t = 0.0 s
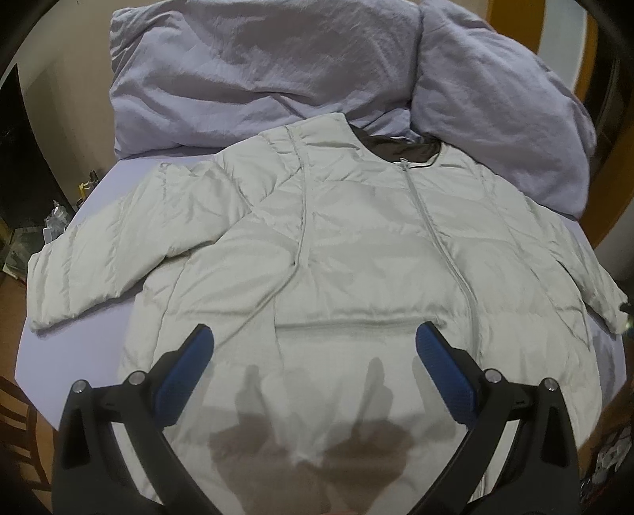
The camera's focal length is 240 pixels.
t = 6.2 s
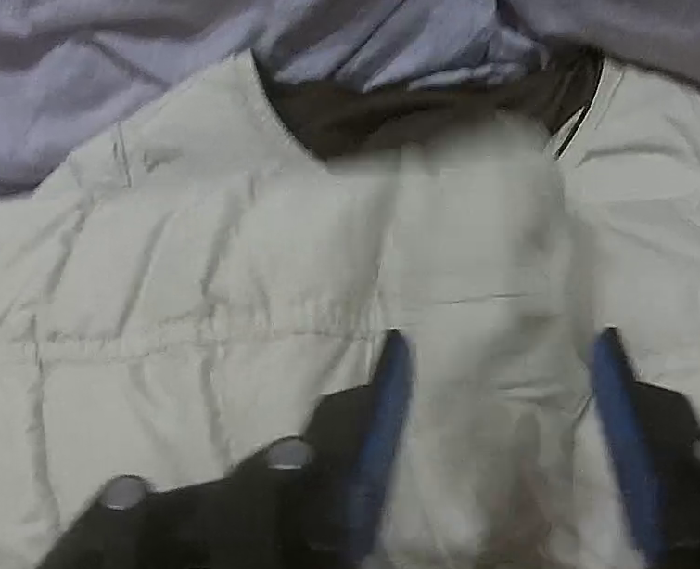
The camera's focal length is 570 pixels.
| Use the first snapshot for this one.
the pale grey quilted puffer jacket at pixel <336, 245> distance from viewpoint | 22.1 cm |
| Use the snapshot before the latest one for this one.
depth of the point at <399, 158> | 35.8 cm |
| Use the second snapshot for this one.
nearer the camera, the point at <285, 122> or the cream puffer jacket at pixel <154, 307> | the cream puffer jacket at pixel <154, 307> |
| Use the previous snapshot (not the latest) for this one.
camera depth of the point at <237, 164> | 30.1 cm |
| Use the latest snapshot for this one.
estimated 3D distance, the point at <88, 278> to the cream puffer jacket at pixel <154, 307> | 3.9 cm |
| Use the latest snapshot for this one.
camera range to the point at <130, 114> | 31.9 cm |
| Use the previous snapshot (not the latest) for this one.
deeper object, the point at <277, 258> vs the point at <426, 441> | the point at <277, 258> |
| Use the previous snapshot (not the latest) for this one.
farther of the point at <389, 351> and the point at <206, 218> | the point at <206, 218> |
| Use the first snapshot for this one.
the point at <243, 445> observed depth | 11.5 cm |
